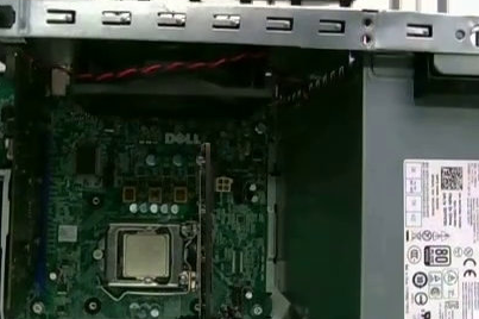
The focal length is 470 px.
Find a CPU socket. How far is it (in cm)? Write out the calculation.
Position in the image: (144, 251)
Edge pixels: (106, 257), (182, 257)
Apparent size = 182 - 106 = 76 px
Physical size ≈ 5.4 cm
Depth = focal length * physical size / apparent size = 470 * 5.4 / 76 = 33.4 cm
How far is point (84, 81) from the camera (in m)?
0.203
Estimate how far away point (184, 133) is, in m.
0.345
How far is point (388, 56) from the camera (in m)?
0.207
